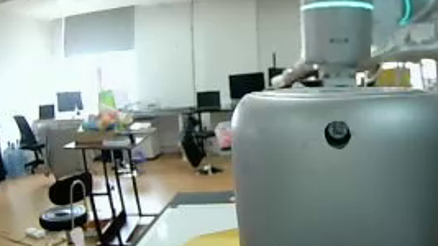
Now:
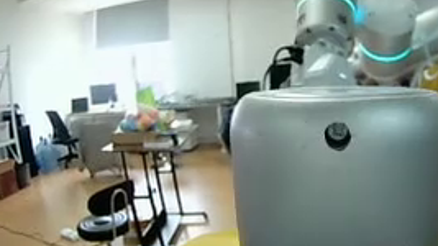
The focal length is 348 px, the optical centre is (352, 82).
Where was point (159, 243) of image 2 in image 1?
[118, 241]
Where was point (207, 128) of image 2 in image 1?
[168, 137]
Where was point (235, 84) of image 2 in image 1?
[196, 93]
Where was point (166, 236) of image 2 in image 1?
[124, 235]
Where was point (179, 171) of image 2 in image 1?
[140, 177]
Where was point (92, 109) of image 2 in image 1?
[58, 116]
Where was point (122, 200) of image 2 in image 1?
[80, 192]
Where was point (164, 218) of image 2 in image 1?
[124, 219]
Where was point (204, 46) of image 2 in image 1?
[166, 56]
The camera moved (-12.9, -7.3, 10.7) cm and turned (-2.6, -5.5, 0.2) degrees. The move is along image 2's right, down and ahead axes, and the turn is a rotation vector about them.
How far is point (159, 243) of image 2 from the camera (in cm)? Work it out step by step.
In image 1: (118, 241)
Lens distortion: too large to triangulate
Depth ≈ 188.0 cm
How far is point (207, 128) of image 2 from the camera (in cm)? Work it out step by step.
In image 1: (168, 137)
Lens distortion: too large to triangulate
Depth ≈ 466.0 cm
